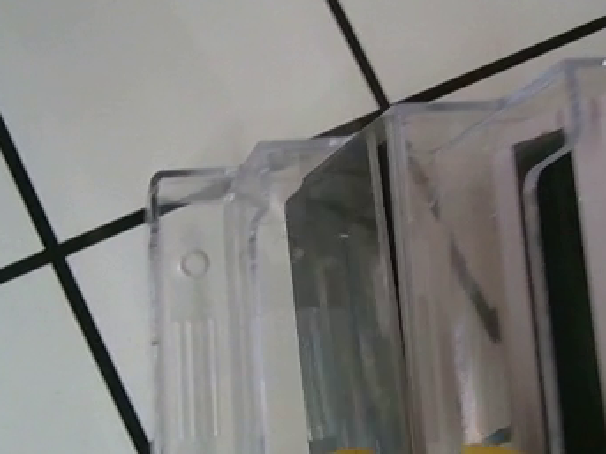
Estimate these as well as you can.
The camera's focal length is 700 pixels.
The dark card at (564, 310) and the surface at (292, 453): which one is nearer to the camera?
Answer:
the dark card at (564, 310)
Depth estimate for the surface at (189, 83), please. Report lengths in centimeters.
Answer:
~20.4 cm
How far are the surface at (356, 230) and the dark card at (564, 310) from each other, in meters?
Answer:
~0.041 m
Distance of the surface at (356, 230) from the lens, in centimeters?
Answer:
~13.4 cm
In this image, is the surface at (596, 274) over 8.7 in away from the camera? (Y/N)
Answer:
N
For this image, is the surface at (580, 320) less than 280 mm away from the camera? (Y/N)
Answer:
Y
